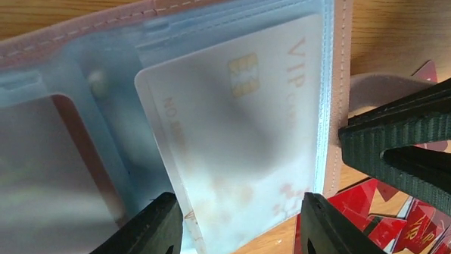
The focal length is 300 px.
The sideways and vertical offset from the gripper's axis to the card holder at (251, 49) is 0.2 centimetres right and 5.0 centimetres up.
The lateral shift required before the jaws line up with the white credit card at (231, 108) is 0.3 centimetres left.
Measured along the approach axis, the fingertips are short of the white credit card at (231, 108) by 0.5 centimetres.
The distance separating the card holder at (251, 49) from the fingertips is 5.1 centimetres.
